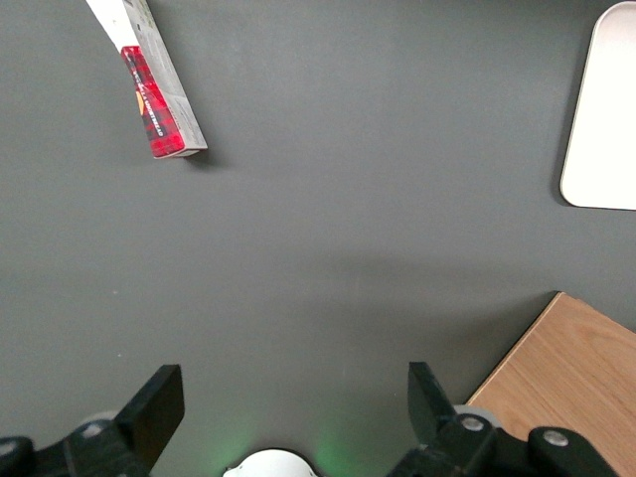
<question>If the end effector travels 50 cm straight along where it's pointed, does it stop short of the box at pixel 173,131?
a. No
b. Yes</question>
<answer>a</answer>
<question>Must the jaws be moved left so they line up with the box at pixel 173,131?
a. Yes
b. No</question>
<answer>a</answer>
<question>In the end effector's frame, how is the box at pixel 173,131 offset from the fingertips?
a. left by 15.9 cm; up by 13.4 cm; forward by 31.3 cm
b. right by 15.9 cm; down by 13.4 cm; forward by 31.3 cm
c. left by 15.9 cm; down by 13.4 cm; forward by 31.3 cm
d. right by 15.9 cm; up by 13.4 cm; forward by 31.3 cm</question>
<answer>a</answer>
